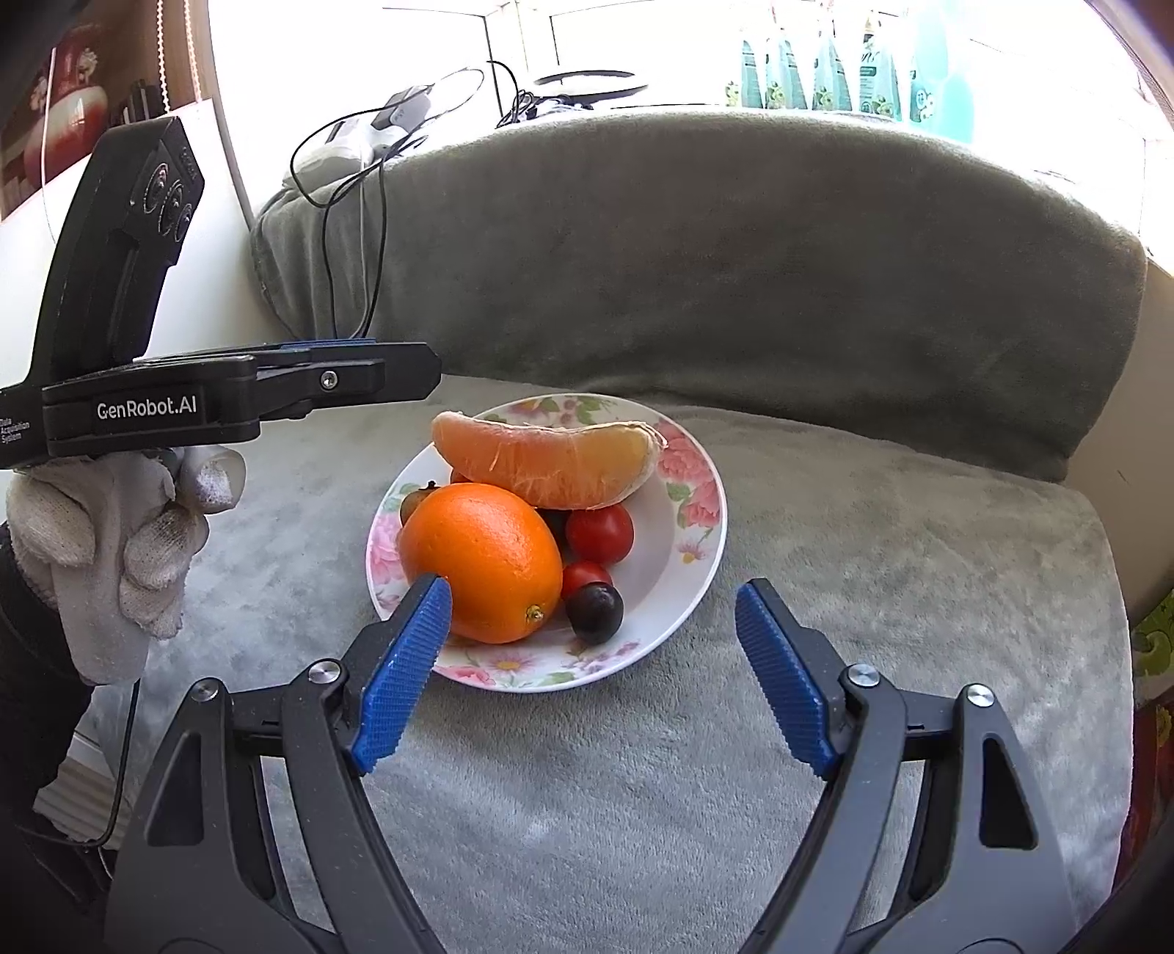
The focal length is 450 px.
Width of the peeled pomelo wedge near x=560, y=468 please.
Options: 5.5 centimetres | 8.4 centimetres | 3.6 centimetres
3.6 centimetres
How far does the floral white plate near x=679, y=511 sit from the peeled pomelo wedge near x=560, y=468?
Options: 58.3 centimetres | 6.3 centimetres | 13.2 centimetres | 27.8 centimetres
6.3 centimetres
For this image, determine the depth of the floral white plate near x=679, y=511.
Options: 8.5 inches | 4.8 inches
8.5 inches
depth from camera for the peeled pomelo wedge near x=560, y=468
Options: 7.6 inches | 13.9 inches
7.6 inches
